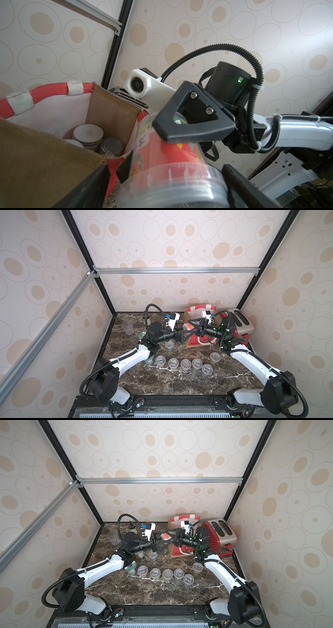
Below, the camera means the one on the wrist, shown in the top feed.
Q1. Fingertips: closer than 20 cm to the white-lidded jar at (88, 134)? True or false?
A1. false

